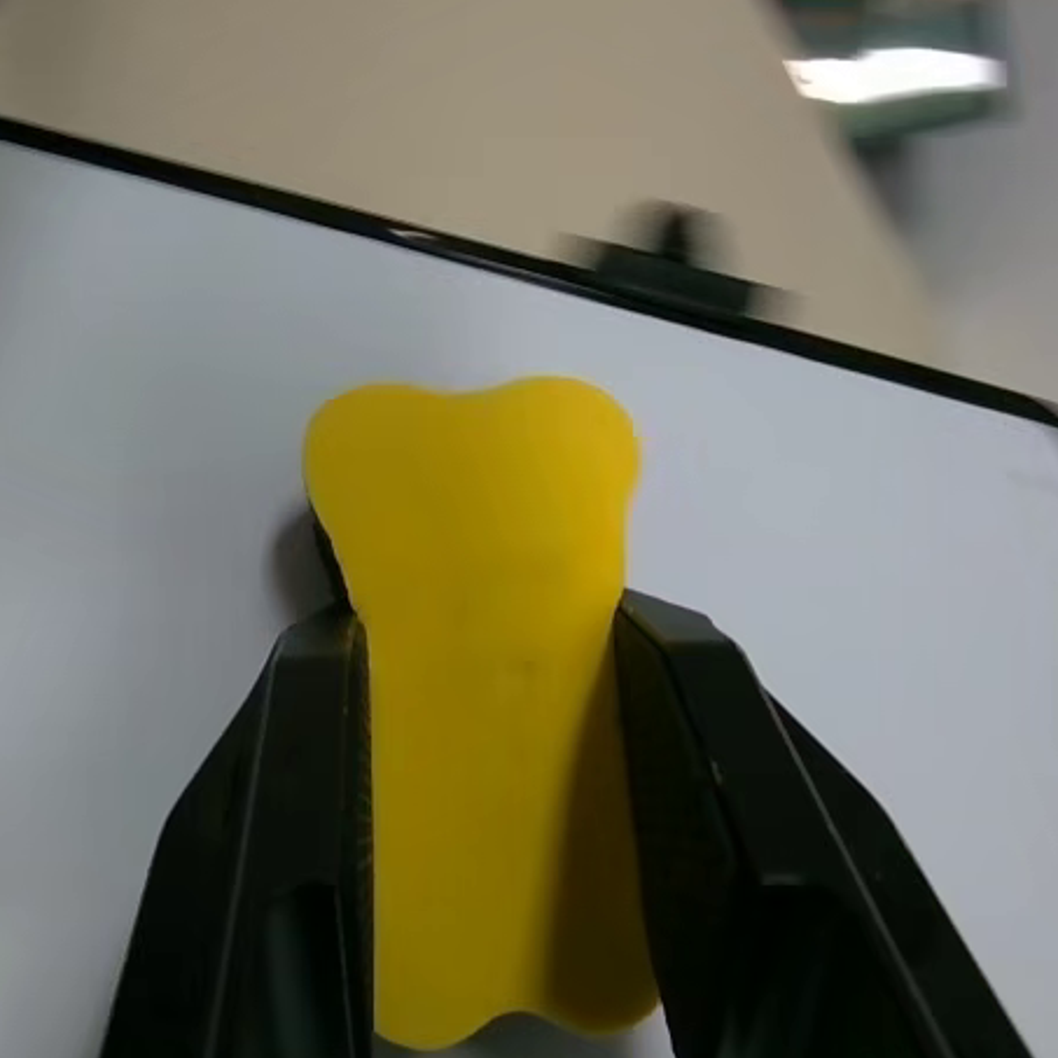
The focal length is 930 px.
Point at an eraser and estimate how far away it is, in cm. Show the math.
Pixel: (479, 666)
Edges: (467, 390), (502, 1015)
Size in pixels = √((502 − 467)² + (1015 − 390)²) = 626 px
Physical size ≈ 6.4 cm
Depth = focal length × physical size ÷ size in pixels = 930 × 6.4 ÷ 626 = 9.5 cm
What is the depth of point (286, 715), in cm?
7.5
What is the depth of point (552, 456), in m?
0.104
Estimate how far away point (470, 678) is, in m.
0.093
